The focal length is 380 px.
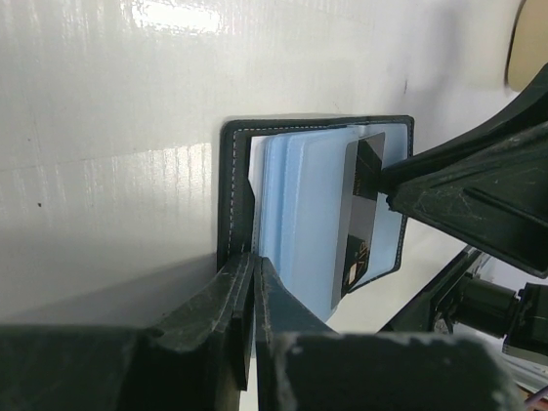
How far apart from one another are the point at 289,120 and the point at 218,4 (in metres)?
0.05

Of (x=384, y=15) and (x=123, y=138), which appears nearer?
(x=123, y=138)

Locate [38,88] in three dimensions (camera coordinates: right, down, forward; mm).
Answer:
(-54, -27, 86)

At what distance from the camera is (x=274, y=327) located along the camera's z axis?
0.08 meters

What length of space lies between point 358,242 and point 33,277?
15.0cm

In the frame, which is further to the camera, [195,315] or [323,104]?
[323,104]

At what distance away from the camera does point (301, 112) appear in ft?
0.53

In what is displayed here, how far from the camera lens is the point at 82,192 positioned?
99 mm

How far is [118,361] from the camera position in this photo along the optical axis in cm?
3.1

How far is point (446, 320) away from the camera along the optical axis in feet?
1.49

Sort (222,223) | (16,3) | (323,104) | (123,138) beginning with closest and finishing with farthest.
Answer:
(16,3) < (123,138) < (222,223) < (323,104)

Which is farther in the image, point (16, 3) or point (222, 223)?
point (222, 223)

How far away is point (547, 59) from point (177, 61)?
0.42 m

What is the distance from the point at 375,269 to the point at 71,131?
0.19m

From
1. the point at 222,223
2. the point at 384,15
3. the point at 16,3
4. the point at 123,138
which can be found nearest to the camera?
the point at 16,3

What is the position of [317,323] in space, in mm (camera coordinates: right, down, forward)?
(9, 25, 79)

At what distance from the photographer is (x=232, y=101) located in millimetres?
131

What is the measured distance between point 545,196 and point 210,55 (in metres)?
0.16

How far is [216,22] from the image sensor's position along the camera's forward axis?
11.8 cm

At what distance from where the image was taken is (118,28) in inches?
3.78

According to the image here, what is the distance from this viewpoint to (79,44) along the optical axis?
0.09 m

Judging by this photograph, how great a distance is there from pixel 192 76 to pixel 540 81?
188 mm

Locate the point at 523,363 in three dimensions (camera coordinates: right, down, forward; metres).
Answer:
(0.287, 0.183, 0.434)
